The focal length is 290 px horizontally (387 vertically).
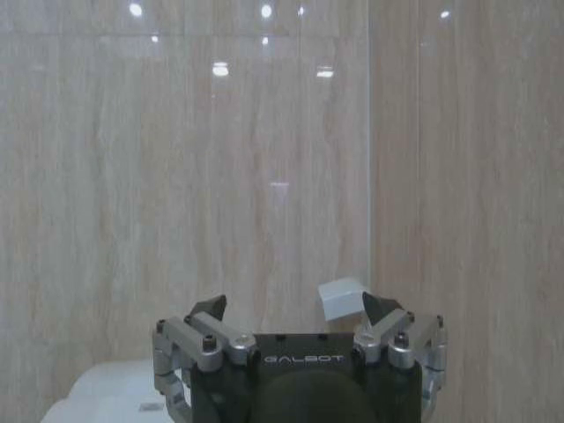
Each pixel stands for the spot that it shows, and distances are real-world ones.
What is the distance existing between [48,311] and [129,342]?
21.6 cm

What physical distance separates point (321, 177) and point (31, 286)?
781mm

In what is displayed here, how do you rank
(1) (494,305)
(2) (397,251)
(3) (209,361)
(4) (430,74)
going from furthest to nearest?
(2) (397,251) → (4) (430,74) → (1) (494,305) → (3) (209,361)

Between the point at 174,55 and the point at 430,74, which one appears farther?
the point at 174,55

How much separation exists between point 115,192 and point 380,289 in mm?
701

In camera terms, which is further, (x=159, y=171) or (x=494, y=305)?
(x=159, y=171)

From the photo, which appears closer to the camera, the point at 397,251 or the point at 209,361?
the point at 209,361

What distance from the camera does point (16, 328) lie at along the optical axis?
0.723 meters

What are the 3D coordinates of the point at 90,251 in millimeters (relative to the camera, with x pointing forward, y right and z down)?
(730, -508, 68)

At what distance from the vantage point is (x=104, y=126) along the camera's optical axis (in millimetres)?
726

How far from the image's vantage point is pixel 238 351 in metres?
0.134

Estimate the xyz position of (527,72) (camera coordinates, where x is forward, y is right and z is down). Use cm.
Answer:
(31.0, 26.4, -11.8)

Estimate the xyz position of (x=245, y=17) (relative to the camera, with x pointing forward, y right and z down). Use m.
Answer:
(0.742, -0.107, -0.391)

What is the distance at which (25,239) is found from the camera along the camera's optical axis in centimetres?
72.1

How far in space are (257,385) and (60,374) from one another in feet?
2.860

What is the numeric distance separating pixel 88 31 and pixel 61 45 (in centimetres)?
7.4

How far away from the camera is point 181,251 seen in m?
0.744

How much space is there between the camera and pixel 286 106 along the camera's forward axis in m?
0.752

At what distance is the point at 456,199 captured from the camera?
0.421 metres

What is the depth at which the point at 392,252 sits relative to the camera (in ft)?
2.094

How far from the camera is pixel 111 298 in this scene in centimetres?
73.5

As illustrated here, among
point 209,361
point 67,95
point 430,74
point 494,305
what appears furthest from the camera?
point 67,95

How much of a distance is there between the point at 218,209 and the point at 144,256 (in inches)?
8.39
